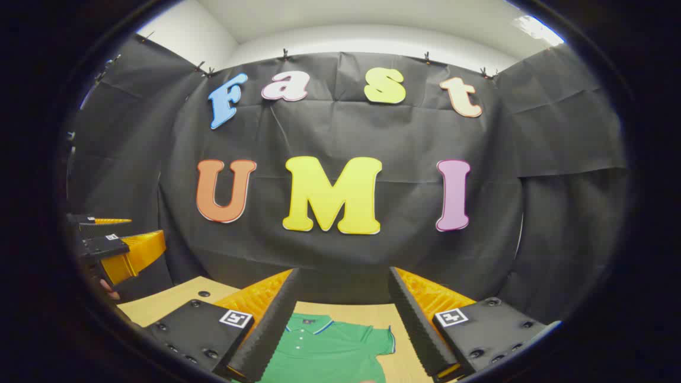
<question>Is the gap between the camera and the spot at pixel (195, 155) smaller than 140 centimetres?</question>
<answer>Yes</answer>
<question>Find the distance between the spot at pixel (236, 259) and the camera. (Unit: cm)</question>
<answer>Roughly 65.0 centimetres from the viewpoint.</answer>
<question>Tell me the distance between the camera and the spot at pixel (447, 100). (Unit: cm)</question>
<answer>Roughly 69.7 centimetres from the viewpoint.</answer>
